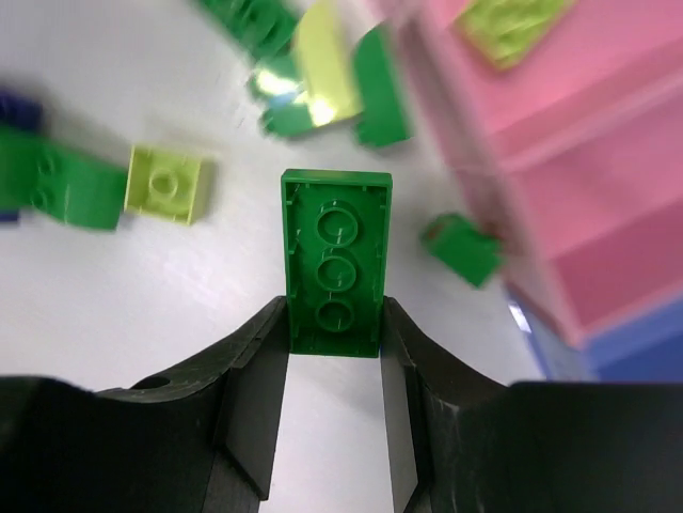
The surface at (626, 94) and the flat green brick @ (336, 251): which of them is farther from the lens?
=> the surface at (626, 94)
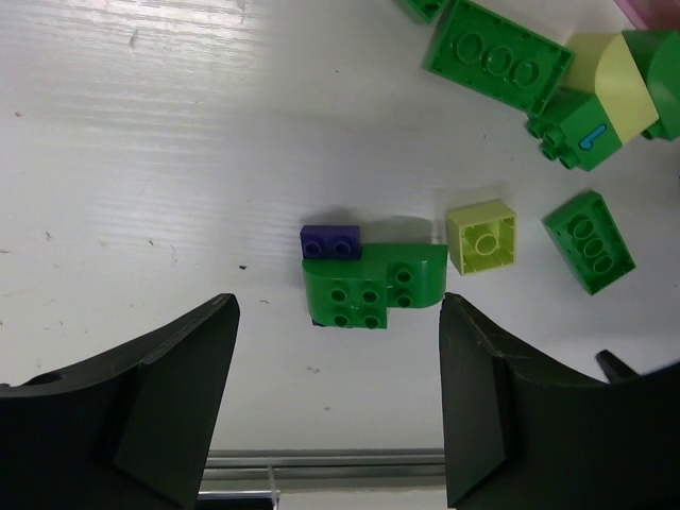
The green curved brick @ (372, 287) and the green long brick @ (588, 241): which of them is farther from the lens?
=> the green long brick
